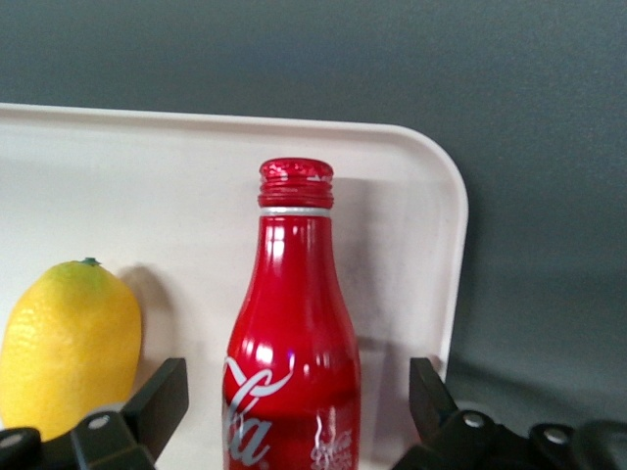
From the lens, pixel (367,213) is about 17 cm away.
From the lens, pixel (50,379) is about 14 cm away.
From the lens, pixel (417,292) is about 16 cm away.
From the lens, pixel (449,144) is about 16 cm away.
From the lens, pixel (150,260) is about 19 cm away.
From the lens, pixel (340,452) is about 13 cm away.
